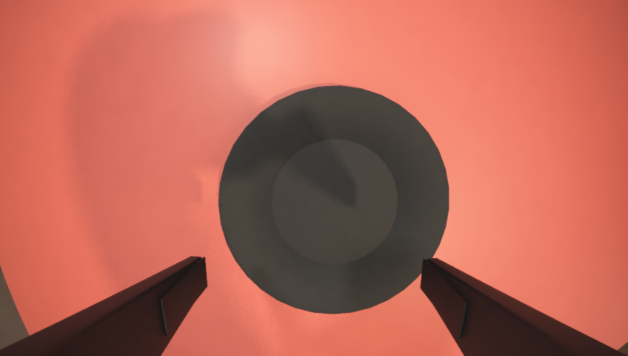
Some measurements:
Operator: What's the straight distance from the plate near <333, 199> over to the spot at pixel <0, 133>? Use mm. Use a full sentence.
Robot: Going straight from the plate near <333, 199> to the spot at pixel <0, 133> covers 323 mm.
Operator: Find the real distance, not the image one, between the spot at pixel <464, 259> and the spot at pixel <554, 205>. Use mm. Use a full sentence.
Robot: The distance separating the spot at pixel <464, 259> and the spot at pixel <554, 205> is roughly 95 mm.
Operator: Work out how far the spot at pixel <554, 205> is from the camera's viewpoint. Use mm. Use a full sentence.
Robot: The camera's distance to the spot at pixel <554, 205> comes out to 217 mm.
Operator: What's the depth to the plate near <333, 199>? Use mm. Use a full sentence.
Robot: The camera's distance to the plate near <333, 199> comes out to 210 mm.
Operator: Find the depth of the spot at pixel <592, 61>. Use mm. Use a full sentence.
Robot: The spot at pixel <592, 61> is at a depth of 204 mm.
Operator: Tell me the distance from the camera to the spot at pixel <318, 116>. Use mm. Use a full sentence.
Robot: By my estimate, the spot at pixel <318, 116> is 198 mm from the camera.
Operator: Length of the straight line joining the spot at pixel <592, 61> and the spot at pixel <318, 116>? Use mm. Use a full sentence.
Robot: The estimated distance from the spot at pixel <318, 116> to the spot at pixel <592, 61> is 262 mm.
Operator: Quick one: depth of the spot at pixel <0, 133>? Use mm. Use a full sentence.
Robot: The distance between the lens and the spot at pixel <0, 133> is 206 mm.
